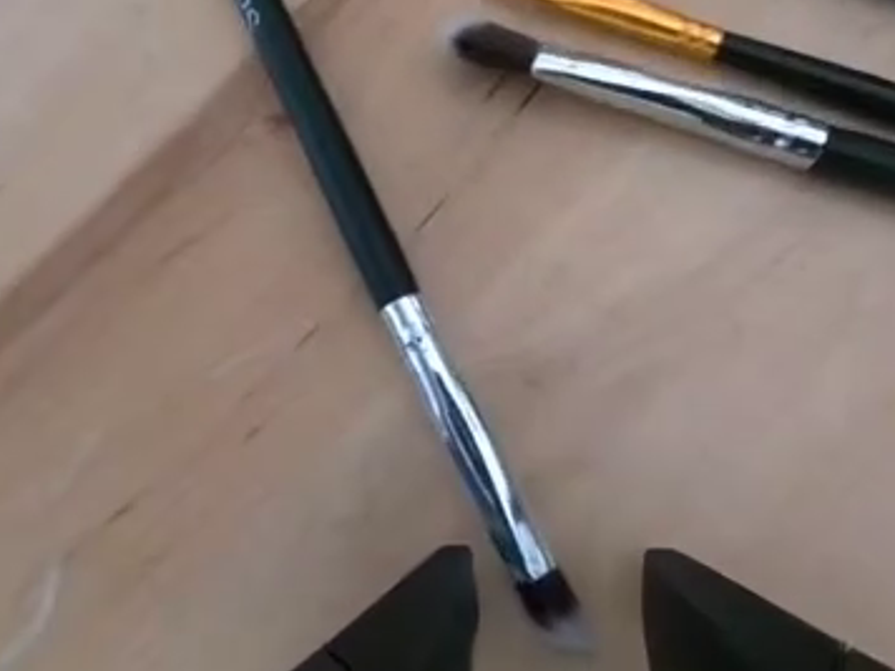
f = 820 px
How far away from the fingertips is the silver ferrule at pixel (443, 393)? Use mm. Number only.
Answer:
31
